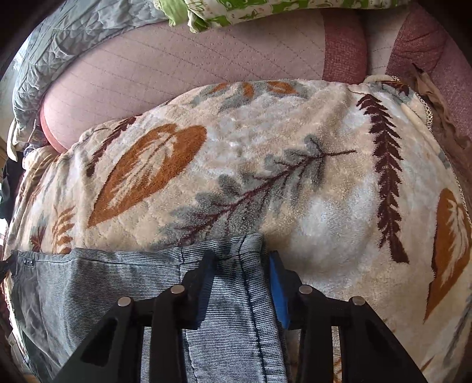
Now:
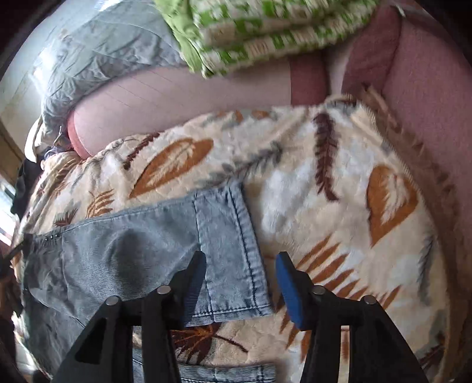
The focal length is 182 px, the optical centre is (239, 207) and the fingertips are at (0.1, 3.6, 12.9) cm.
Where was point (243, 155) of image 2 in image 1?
[258, 160]
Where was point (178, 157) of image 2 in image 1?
[151, 158]
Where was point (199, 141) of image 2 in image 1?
[185, 130]
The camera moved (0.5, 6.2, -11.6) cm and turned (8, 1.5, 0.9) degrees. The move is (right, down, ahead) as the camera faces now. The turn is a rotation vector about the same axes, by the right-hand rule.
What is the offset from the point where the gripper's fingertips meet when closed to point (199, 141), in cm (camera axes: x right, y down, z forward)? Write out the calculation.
Same point in image 1: (185, 130)
Lens distortion: small
Without the rotation = (185, 130) rotated by (-8, -1.5, -0.9) degrees = (181, 159)
Parallax in x = 181 - 199 = -18 px
Pixels from centre = 181 - 239 = -58 px
Depth = (focal length * move right - pixels from centre * move ahead) / parallax = (182 * 0.5 - (-58) * (-11.6)) / (-18) = (91 - 672.8) / (-18) = -581.8 / (-18) = 32.3 cm
Right of the camera ≈ -7.5 cm
Down from the camera ≈ -12.6 cm
Offset = (right, down, depth) - fingertips = (-7.5, -12.6, 32.3) - (0.1, 3.6, 12.9) = (-7.6, -16.2, 19.4) cm
Between the fingers? no
